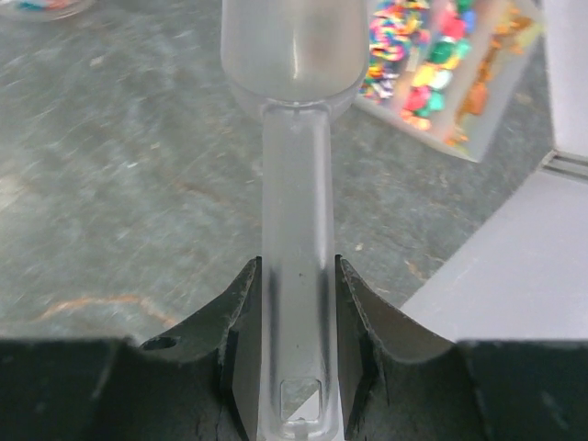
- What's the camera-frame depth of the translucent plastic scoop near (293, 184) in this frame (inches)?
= 5.4
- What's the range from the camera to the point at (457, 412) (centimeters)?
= 3.6
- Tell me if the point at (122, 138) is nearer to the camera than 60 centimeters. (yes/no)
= Yes
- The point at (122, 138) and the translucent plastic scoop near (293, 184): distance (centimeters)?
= 23.0
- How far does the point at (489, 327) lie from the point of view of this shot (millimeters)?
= 541
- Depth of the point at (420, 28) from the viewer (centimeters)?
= 36.3
